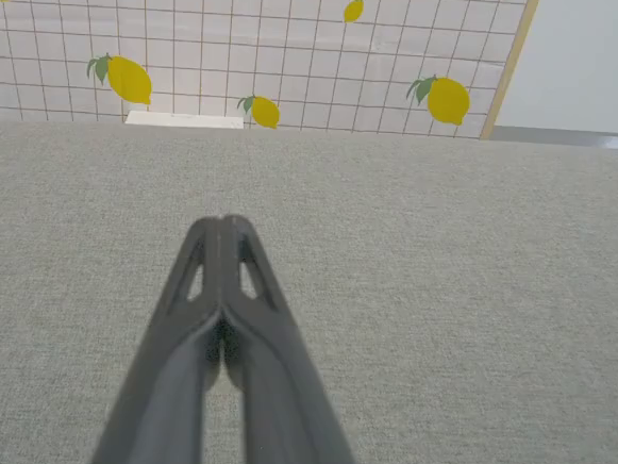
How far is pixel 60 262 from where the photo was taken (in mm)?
278

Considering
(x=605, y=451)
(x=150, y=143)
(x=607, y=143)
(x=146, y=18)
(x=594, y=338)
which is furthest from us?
(x=607, y=143)

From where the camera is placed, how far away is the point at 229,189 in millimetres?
361

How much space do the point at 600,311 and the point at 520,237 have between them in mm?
66

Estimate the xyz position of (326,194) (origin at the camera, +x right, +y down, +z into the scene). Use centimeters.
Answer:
(1.1, -2.7, 37.4)

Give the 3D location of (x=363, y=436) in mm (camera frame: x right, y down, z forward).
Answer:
(22, 85, 229)

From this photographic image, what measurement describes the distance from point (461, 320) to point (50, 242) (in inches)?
9.20

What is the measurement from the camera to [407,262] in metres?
0.322

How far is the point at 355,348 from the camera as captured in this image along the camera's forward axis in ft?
0.864

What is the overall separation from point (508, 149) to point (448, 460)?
0.328m

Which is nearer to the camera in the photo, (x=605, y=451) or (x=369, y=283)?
(x=605, y=451)

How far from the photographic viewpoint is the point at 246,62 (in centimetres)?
89.9

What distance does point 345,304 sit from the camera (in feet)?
0.935

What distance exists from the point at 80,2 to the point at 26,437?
0.798 metres

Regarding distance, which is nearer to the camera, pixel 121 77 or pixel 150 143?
pixel 150 143

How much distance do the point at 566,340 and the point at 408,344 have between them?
0.271ft

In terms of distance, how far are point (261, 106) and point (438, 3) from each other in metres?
0.340

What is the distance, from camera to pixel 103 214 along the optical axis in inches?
12.48

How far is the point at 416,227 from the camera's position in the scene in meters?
0.354

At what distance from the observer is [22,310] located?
248mm

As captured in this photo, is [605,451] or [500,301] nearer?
[605,451]

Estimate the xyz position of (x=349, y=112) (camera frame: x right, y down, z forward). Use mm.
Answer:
(74, -224, 986)

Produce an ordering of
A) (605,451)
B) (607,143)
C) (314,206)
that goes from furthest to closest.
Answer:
(607,143) > (314,206) > (605,451)
